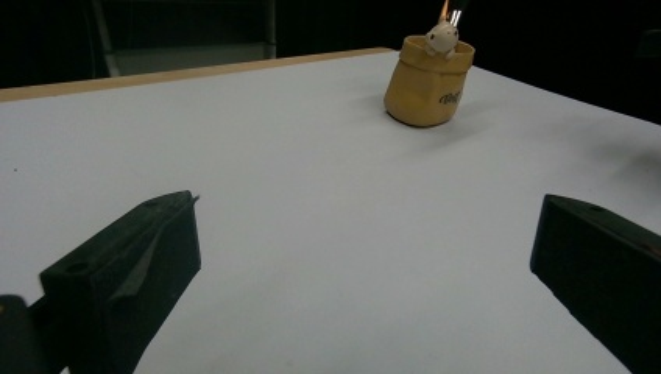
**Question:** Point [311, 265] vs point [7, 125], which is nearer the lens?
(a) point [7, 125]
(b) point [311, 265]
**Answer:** b

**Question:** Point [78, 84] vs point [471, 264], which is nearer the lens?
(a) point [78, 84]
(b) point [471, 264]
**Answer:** b

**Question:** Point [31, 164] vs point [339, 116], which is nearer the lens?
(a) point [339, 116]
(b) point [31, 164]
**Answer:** b

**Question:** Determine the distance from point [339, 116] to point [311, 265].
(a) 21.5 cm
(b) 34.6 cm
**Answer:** a

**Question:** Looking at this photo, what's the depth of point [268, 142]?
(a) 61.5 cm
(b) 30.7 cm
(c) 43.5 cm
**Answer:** b

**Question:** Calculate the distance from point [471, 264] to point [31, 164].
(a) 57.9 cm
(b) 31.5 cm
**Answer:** b

